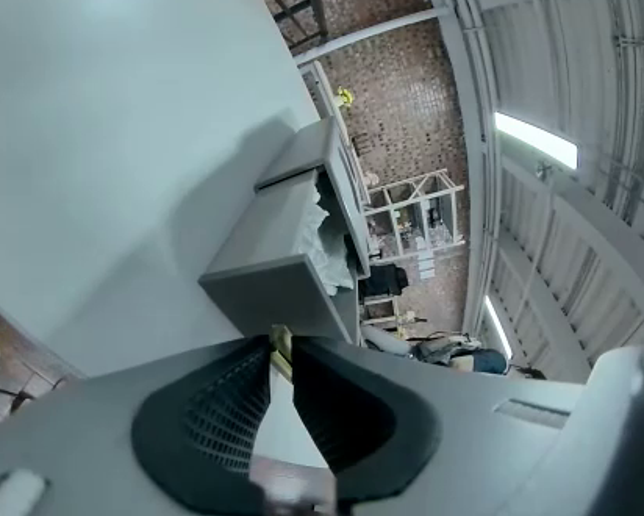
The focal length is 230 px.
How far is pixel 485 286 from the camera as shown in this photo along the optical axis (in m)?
4.017

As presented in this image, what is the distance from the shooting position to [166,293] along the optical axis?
84mm

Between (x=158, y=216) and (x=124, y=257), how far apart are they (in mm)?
25

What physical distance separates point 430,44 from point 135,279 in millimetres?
3477

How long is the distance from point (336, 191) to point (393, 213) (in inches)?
121.05

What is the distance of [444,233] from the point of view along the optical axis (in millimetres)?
3428

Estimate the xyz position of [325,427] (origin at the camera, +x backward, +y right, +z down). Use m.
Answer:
(-0.093, 0.004, 0.073)

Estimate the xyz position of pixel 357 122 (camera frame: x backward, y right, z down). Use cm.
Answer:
(-277.4, 50.3, -172.7)

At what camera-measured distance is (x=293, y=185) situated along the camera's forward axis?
153 millimetres

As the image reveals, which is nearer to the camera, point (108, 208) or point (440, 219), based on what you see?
point (108, 208)

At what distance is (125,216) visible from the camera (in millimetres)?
70

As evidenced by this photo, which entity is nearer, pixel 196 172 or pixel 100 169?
pixel 100 169

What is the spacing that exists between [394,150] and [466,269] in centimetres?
258.7

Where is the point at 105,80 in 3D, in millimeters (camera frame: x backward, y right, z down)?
(-58, -92, -76)

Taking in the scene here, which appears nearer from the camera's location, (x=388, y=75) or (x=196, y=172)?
(x=196, y=172)

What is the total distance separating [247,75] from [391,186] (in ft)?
10.888

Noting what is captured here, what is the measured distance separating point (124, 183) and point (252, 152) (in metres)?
0.128

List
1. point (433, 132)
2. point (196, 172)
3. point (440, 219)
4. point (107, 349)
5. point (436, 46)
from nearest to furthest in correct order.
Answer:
1. point (107, 349)
2. point (196, 172)
3. point (436, 46)
4. point (433, 132)
5. point (440, 219)

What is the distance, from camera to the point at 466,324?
5116 mm

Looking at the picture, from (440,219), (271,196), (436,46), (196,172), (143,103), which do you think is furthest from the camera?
(440,219)

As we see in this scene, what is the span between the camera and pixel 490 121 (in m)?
2.353

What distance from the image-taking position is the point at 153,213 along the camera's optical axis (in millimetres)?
83

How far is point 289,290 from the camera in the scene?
117 millimetres
